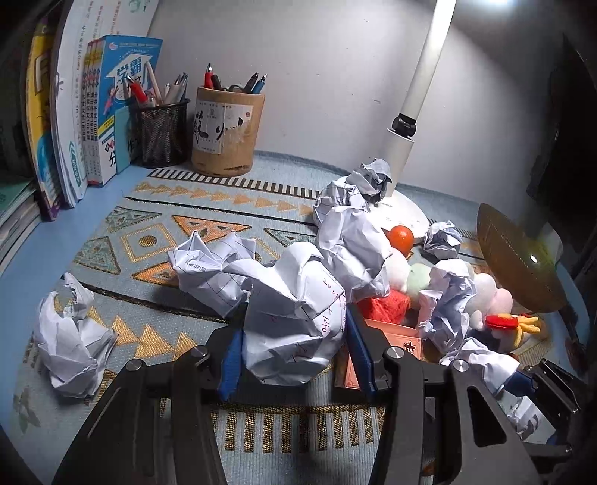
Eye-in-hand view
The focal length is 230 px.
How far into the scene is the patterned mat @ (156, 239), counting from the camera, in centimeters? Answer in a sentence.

Seen from the camera, the patterned mat @ (156, 239) lies at a depth of 18.8 cm.

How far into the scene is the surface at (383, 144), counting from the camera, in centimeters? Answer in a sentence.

Seen from the camera, the surface at (383, 144) lies at a depth of 29.8 cm.

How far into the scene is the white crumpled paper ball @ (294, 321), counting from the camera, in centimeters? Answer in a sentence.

Seen from the camera, the white crumpled paper ball @ (294, 321) lies at a depth of 9.6 cm.

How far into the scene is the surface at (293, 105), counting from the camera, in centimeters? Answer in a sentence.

Seen from the camera, the surface at (293, 105) lies at a depth of 31.8 cm.

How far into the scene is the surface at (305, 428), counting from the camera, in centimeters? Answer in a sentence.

Seen from the camera, the surface at (305, 428) lies at a depth of 10.6 cm.

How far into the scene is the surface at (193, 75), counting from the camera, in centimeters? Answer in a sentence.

Seen from the camera, the surface at (193, 75) lies at a depth of 26.5 cm.

